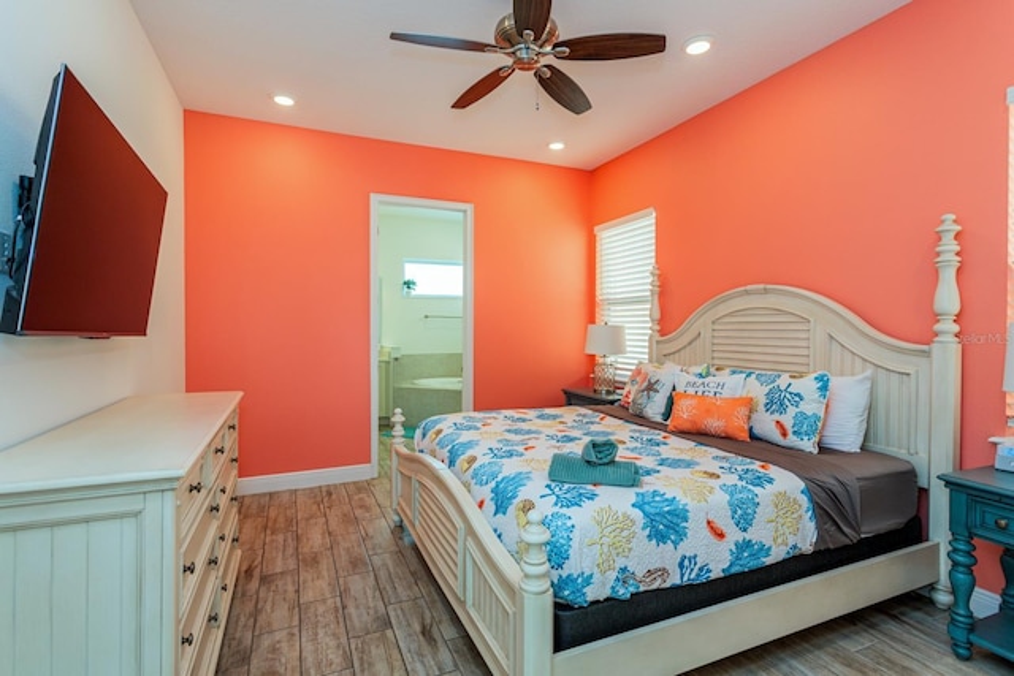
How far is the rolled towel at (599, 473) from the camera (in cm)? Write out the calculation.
Edge pixels: (549, 466), (640, 476)
Real span: about 33.9 cm
Apparent span = sqrt((640 - 549)^2 + (476 - 466)^2) = 92 px
Focal length: about 490 px
Distance from the camera = focal length * real span / apparent span = 490 * 33.9 / 92 = 180.6 cm
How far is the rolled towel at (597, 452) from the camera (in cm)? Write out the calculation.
Edge pixels: (581, 452), (617, 452)
Real span: about 13.9 cm
Apparent span = 617 - 581 = 36 px
Distance from the camera = focal length * real span / apparent span = 490 * 13.9 / 36 = 189.2 cm
